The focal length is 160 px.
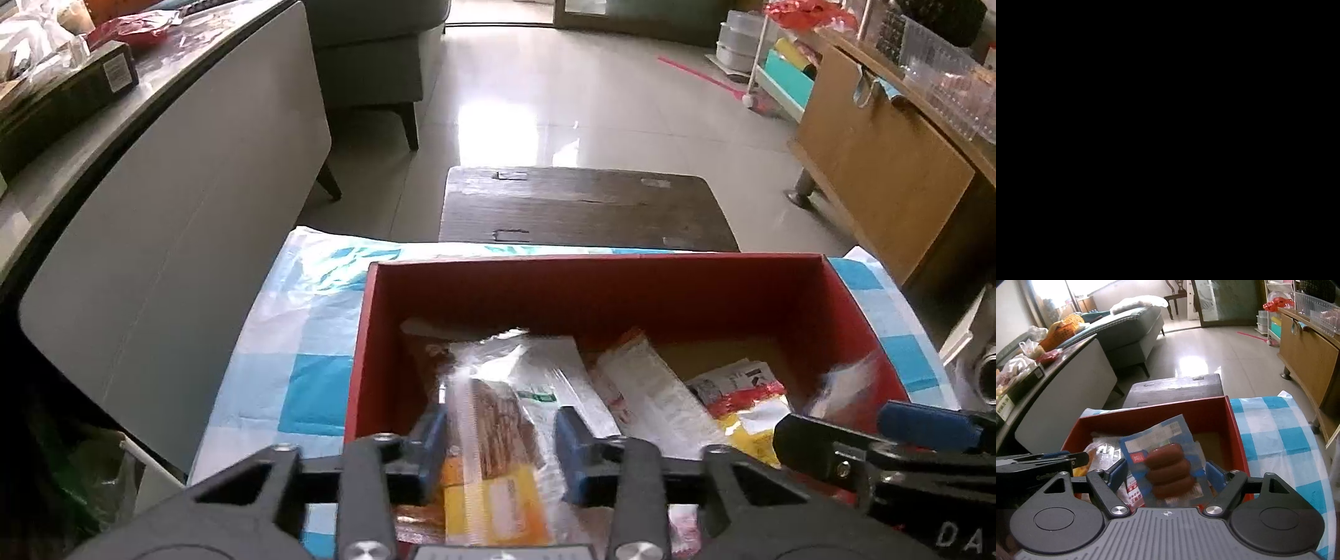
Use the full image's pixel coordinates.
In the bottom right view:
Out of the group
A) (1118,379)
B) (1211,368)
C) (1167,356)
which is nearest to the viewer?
(1211,368)

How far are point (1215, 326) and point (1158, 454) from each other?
5.850 ft

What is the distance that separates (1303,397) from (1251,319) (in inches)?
49.59

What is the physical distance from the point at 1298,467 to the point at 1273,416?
116mm

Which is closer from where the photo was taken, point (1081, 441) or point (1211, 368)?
point (1081, 441)

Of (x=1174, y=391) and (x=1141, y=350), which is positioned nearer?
(x=1174, y=391)

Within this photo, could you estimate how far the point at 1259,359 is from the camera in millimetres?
855

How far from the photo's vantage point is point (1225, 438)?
0.242 meters

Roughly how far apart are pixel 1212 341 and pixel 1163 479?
4.391 feet

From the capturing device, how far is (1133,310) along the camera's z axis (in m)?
0.771

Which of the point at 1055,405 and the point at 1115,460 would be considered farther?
the point at 1055,405

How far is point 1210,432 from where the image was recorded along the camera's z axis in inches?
10.71

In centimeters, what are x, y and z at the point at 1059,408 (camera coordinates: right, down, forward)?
(-36.6, -5.7, 45.1)

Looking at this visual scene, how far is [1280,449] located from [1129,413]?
0.263 metres

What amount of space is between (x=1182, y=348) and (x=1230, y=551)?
1.340 metres

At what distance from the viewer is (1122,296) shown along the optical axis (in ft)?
6.972

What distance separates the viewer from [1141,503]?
18.1 centimetres

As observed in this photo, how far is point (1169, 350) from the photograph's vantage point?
48.47 inches

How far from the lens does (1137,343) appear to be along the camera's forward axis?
771mm

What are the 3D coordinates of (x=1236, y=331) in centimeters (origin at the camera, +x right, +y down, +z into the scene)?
(65.0, -90.8, 125.0)

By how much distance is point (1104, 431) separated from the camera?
0.972 feet

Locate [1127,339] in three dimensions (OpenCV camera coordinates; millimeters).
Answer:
(-218, -460, 751)

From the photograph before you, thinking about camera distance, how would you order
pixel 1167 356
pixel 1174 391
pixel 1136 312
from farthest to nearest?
pixel 1167 356, pixel 1136 312, pixel 1174 391
